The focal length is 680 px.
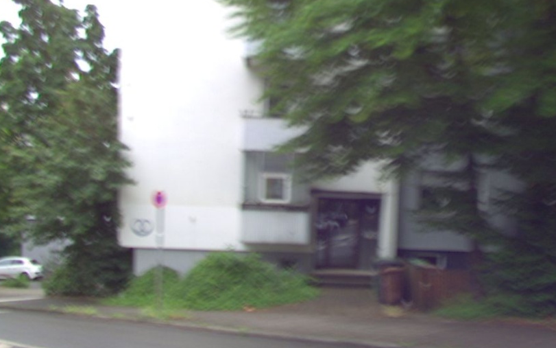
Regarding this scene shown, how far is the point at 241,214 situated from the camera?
22.5 m

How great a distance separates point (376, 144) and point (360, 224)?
9.01m

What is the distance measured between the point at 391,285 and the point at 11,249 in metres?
45.5

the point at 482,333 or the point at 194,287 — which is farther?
the point at 194,287

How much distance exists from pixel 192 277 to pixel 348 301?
4854 mm

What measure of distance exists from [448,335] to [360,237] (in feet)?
37.1

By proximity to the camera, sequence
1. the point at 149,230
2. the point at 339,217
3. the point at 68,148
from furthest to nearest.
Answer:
the point at 339,217
the point at 68,148
the point at 149,230

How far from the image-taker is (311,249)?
876 inches

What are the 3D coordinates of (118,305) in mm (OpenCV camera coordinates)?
(-4696, 3791, 20660)

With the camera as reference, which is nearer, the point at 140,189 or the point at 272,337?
the point at 272,337

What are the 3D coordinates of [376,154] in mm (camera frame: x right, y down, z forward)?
(1903, -377, 13097)

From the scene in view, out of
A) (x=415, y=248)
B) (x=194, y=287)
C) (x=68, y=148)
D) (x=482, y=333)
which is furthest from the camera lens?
(x=68, y=148)

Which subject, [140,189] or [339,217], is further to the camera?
[339,217]

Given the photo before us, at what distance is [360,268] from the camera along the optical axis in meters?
22.2

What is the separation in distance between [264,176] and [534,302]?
414 inches

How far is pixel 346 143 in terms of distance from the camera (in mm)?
14169

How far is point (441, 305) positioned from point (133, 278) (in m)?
10.8

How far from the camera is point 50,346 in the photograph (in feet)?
38.4

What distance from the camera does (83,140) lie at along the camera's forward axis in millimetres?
23343

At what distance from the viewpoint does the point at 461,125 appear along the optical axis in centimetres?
1202

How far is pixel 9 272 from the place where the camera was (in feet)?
149

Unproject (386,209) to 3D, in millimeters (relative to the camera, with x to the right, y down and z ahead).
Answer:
(3358, 1045, 20896)

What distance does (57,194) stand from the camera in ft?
78.0
